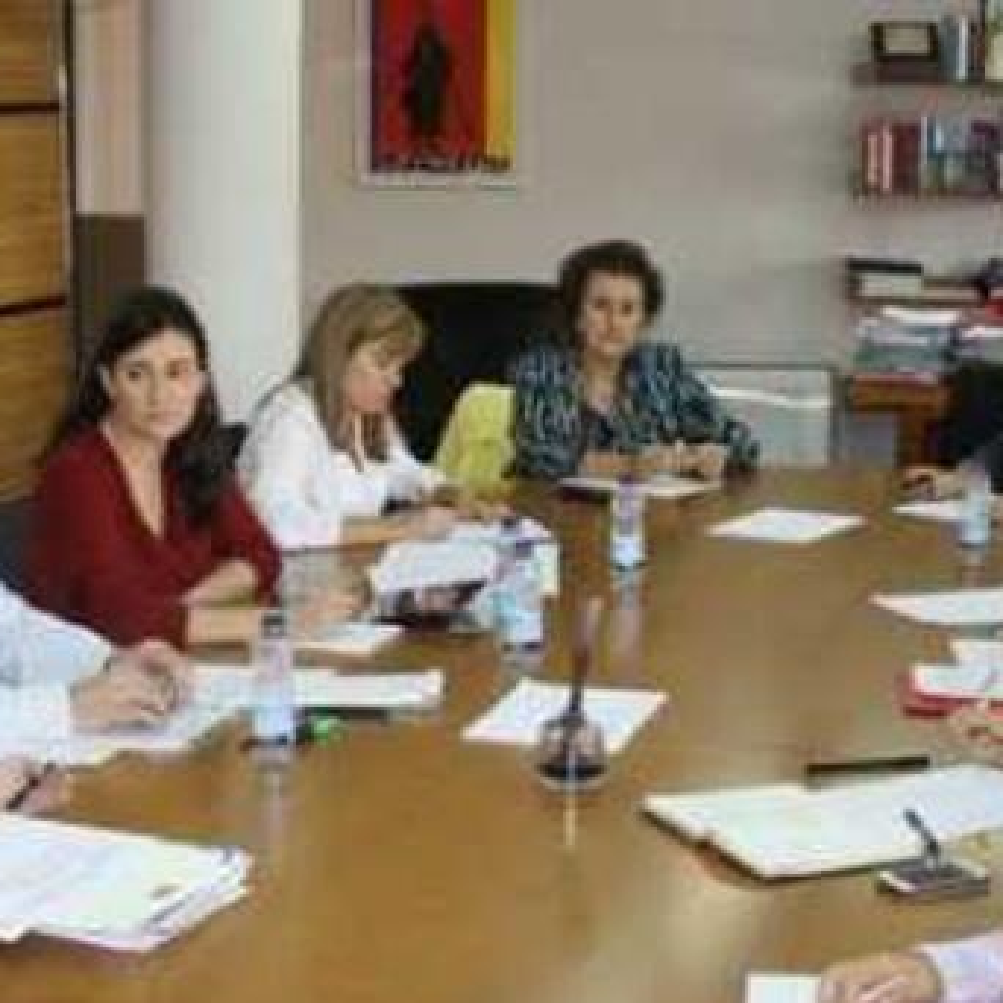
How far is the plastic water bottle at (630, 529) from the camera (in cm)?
469.5
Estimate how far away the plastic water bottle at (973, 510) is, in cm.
493.8
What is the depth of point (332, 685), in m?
3.633
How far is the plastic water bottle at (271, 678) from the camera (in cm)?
331.6
